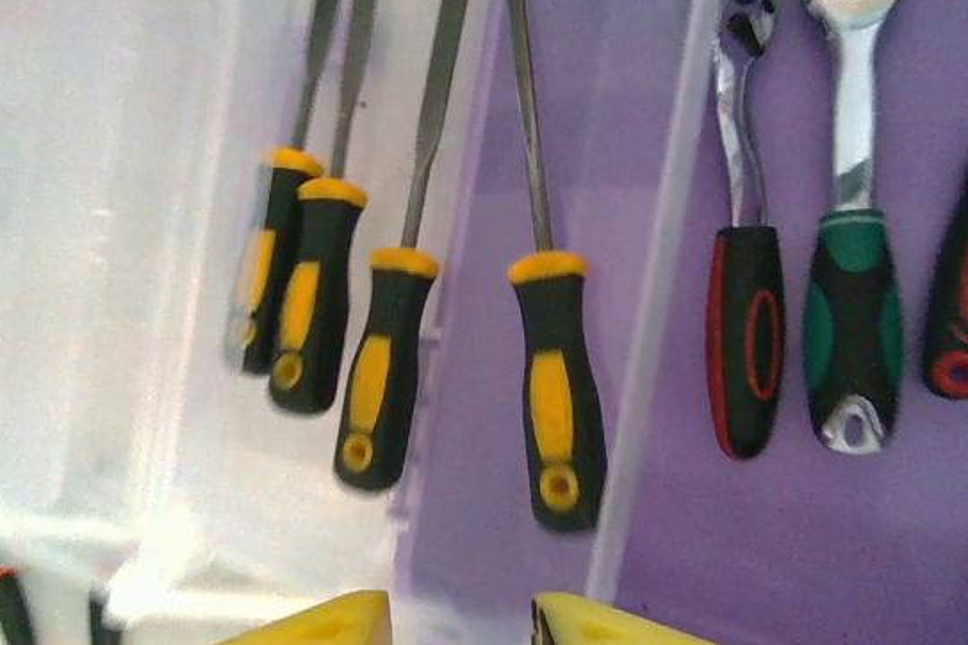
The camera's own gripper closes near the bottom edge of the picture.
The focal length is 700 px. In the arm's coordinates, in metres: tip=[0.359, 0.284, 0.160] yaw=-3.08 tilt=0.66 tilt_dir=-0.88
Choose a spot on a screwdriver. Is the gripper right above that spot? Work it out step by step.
Screwdriver: pixel (377, 416)
Where the gripper would land: (649, 498)
Offset right in the picture ≈ -0.048 m
Offset up in the picture ≈ 0.028 m
Picture right, in the arm's axes = (cos(yaw), sin(yaw)) = (cos(-3.08), sin(-3.08)) = (-0.998, -0.062)
Picture up, in the arm's axes = (-sin(yaw), cos(yaw)) = (0.062, -0.998)
Move = offset right * picture right + offset up * picture up = -0.048 * (-0.998, -0.062) + 0.028 * (0.062, -0.998) = (0.050, -0.025) m
New position = tip + move = (0.359, 0.284) + (0.050, -0.025) = (0.409, 0.259) m
Length of the move = sqrt(0.050^2 + (-0.025)^2) = 0.056 m
Lined up (within 0.02 m)? 0.056 >= 0.02, so no
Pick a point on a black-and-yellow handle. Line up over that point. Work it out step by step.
Black-and-yellow handle: pixel (567, 458)
Where the gripper would land: (649, 498)
Offset right in the picture ≈ -0.001 m
Offset up in the picture ≈ 0.019 m
Picture right, in the arm's axes = (cos(yaw), sin(yaw)) = (cos(-3.08), sin(-3.08)) = (-0.998, -0.062)
Picture up, in the arm's axes = (-sin(yaw), cos(yaw)) = (0.062, -0.998)
Move = offset right * picture right + offset up * picture up = -0.001 * (-0.998, -0.062) + 0.019 * (0.062, -0.998) = (0.002, -0.019) m
New position = tip + move = (0.359, 0.284) + (0.002, -0.019) = (0.361, 0.265) m
Length of the move = sqrt(0.002^2 + (-0.019)^2) = 0.019 m
Lined up before moving (within 0.02 m)? 0.019 < 0.02, so yes
